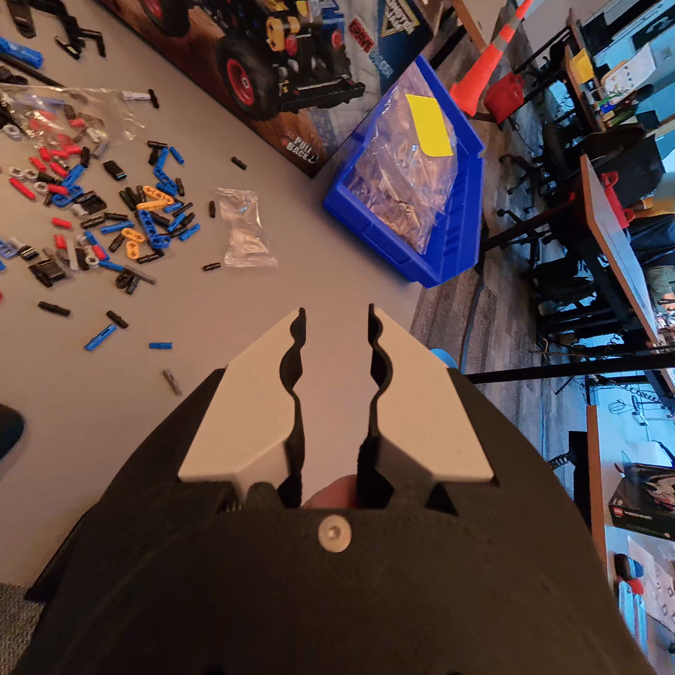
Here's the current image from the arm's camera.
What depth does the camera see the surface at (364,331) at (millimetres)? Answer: About 375 millimetres.
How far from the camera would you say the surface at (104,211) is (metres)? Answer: About 0.231 metres.
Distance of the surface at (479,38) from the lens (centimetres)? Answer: About 116.6 centimetres.
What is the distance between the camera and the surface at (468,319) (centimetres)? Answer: About 191.5 centimetres.
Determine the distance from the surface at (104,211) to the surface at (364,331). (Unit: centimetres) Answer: About 28.4 centimetres.
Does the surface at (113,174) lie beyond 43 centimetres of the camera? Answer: No.
